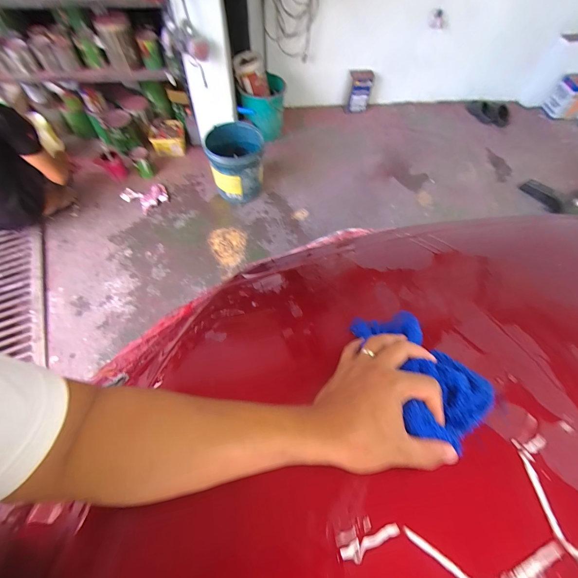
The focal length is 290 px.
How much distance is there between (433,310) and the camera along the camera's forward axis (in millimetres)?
424

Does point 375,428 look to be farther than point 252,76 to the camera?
No

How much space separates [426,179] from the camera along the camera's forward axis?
1.972 m

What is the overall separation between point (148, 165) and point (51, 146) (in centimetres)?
61.1

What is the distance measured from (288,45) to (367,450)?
2.416m

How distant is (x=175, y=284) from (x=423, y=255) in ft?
4.093

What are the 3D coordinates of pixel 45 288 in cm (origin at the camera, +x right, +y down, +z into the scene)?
(-129.1, -0.4, 154.9)

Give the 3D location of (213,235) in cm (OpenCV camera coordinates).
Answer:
(-42.3, -30.1, 163.1)

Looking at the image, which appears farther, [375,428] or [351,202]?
[351,202]

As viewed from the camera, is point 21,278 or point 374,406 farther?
point 21,278

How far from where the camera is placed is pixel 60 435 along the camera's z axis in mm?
252

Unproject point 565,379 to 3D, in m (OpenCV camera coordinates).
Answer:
(0.333, 0.109, 0.351)

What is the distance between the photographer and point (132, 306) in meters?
1.428

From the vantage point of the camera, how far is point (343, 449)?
26.1 cm

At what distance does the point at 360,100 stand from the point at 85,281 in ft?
7.439

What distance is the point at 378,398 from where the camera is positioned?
271 millimetres

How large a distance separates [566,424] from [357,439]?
0.817 feet

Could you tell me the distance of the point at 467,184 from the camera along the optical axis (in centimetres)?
193.4

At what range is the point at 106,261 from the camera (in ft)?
5.197

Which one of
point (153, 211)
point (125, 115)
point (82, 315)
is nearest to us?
point (82, 315)

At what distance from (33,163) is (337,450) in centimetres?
197.7

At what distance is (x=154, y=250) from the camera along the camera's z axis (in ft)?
5.196

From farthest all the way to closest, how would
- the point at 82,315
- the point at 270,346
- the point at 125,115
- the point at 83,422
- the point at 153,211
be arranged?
the point at 125,115 → the point at 153,211 → the point at 82,315 → the point at 270,346 → the point at 83,422
